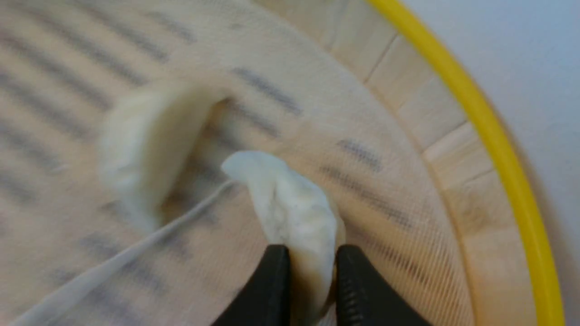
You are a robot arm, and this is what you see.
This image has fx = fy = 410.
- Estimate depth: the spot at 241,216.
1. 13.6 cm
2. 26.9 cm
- 1
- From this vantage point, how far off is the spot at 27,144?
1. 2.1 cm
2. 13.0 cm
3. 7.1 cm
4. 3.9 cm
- 2
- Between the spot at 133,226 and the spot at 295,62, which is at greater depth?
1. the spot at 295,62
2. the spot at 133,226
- 1
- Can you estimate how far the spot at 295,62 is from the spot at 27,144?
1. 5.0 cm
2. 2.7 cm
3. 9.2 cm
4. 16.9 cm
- 3
